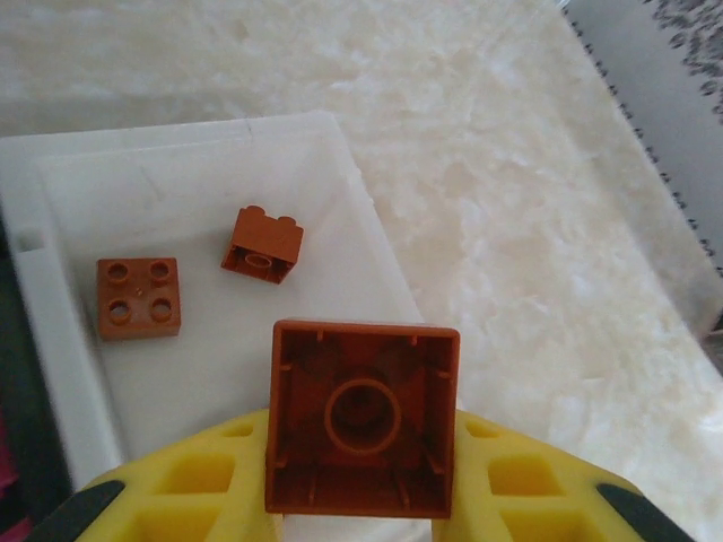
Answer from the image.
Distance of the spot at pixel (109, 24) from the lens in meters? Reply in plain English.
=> Seen from the camera, the spot at pixel (109, 24) lies at a depth of 0.249 metres.
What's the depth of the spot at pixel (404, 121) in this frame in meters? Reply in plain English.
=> Relative to the camera, the spot at pixel (404, 121) sits at a depth of 0.317 metres.
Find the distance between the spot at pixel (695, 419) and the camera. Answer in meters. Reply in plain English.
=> The spot at pixel (695, 419) appears at a camera distance of 0.333 metres.
